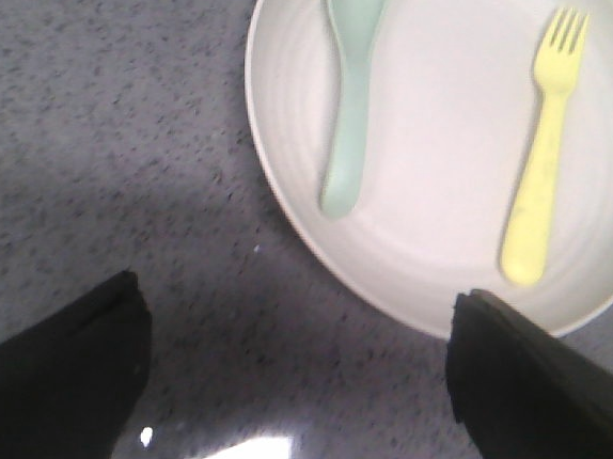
Query: hey which is further back, the spot at 260,399 or the spot at 606,210
Result: the spot at 606,210
Query: Which one's further back, the spot at 397,110 or the spot at 511,316?
Result: the spot at 397,110
Query: Tell me how far into the scene the spot at 224,100 sits, measured from the camera. No need to be exact. Spell it out.
Result: twenty-five centimetres
